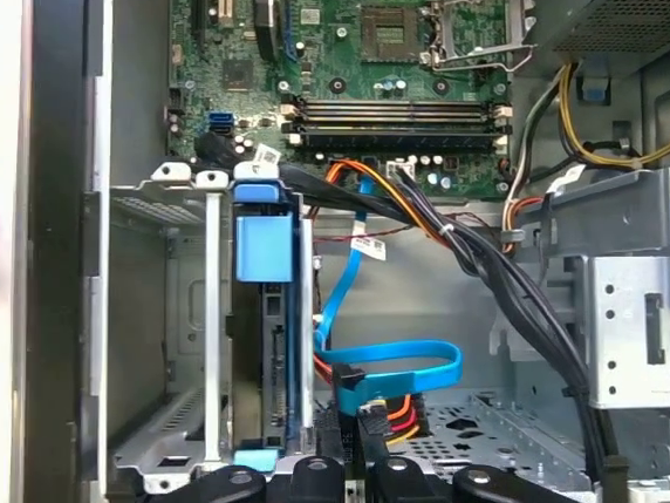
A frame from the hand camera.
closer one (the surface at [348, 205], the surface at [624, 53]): the surface at [348, 205]
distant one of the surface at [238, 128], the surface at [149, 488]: the surface at [238, 128]
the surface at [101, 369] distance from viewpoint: 169 millimetres
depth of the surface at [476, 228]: 342 millimetres
